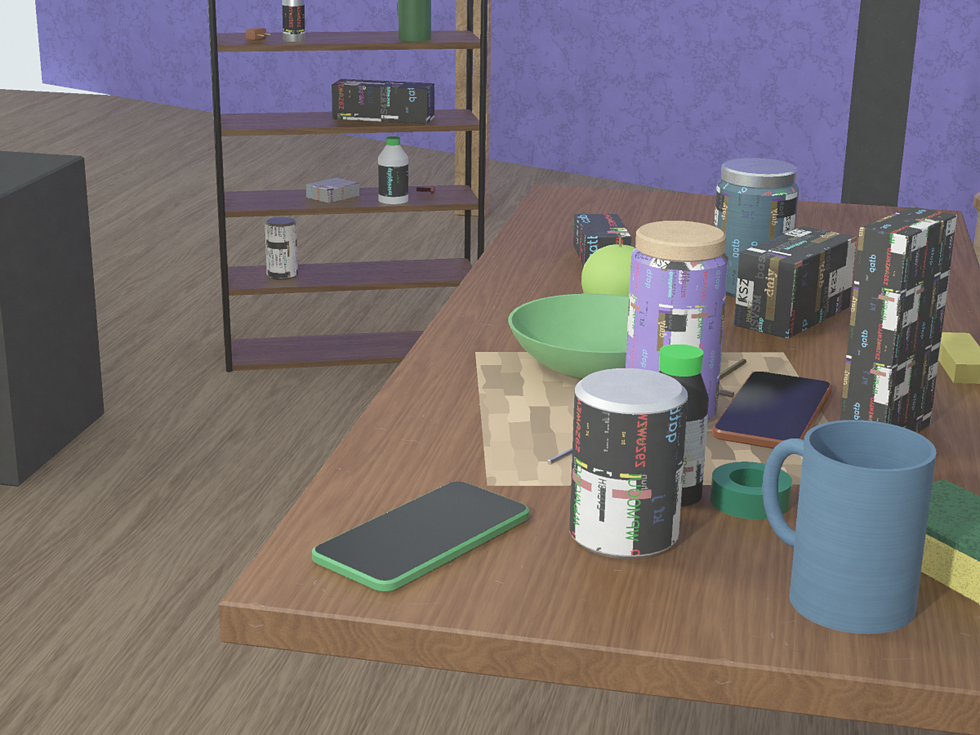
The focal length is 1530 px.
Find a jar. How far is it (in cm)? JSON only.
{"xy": [678, 296], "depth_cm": 117.5}
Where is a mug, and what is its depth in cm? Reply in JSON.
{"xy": [856, 523], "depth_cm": 90.0}
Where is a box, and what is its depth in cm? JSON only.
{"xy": [897, 318], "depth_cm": 113.3}
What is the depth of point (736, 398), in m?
1.259
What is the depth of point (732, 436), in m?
1.192
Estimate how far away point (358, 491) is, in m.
1.101
